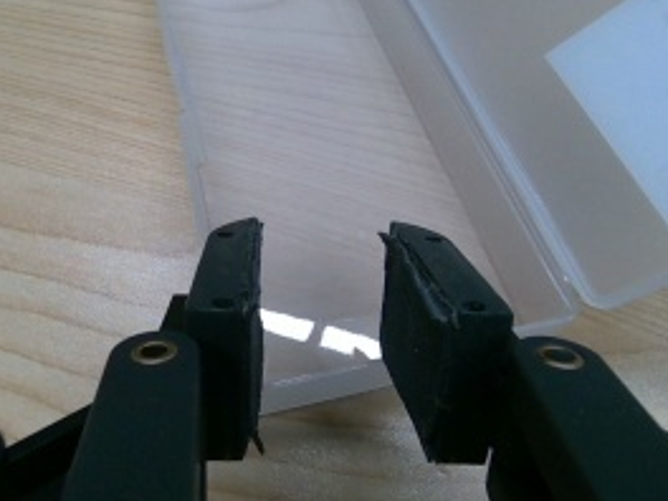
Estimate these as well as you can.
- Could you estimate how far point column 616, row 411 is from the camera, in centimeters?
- 6.5 centimeters.
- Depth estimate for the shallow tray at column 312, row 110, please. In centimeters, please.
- 16.5 centimeters.
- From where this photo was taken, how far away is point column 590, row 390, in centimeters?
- 6.9 centimeters.
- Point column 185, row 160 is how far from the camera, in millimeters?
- 151 millimeters.
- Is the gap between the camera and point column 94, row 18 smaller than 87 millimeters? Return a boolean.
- False
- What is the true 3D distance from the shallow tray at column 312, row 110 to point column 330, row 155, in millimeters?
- 19 millimeters.
